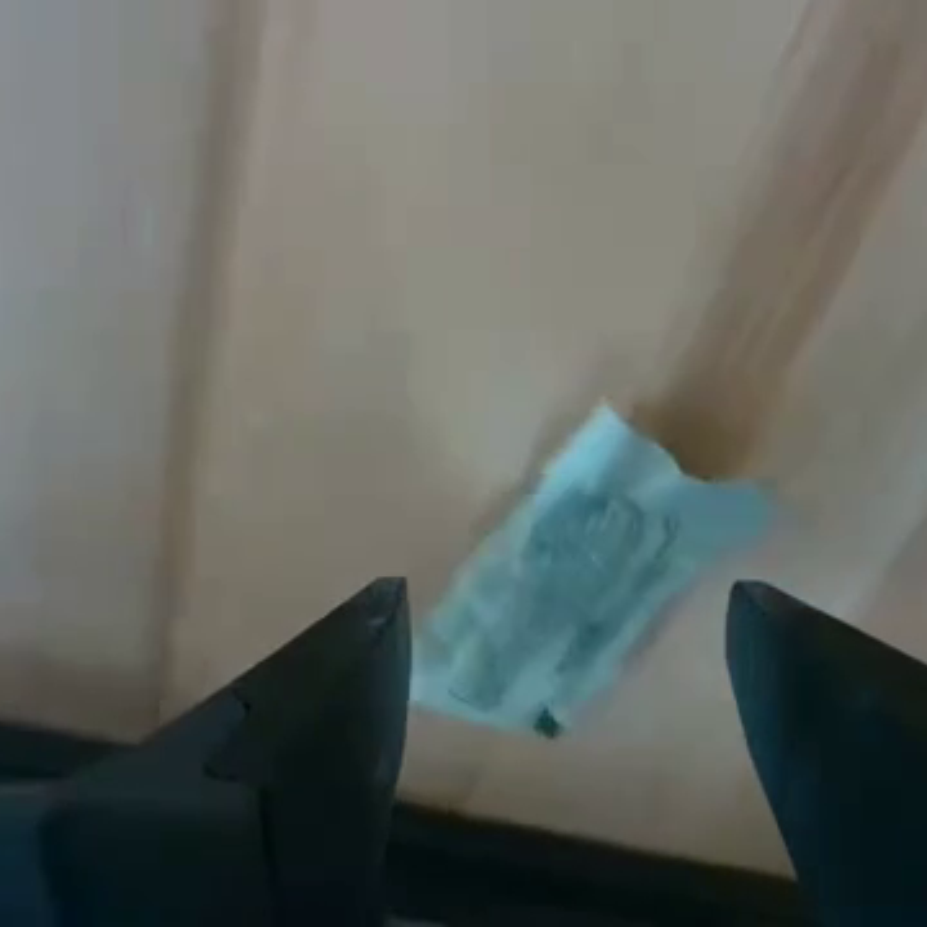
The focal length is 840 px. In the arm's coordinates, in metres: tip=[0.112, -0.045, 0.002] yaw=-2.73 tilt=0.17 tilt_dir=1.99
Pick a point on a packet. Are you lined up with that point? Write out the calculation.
Packet: at (575, 572)
Spot straight below the gripper: (568, 575)
Error right in the image ≈ 0.000 m
Error up in the image ≈ 0.001 m
Image right, in the arm's axes = (cos(yaw), sin(yaw)) = (cos(-2.73), sin(-2.73)) = (-0.916, -0.400)
Image up, in the arm's axes = (-sin(yaw), cos(yaw)) = (0.400, -0.916)
Move = error right · image right + error up · image up = 0.000 · (-0.916, -0.400) + 0.001 · (0.400, -0.916) = (0.000, -0.001) m
Goal = tip + move = (0.112, -0.045) + (0.000, -0.001) = (0.112, -0.046) m
Distance to move = √(0.000² + (-0.001)²) = 0.001 m
Lined up (within 0.02 m)? 0.001 < 0.02, so yes
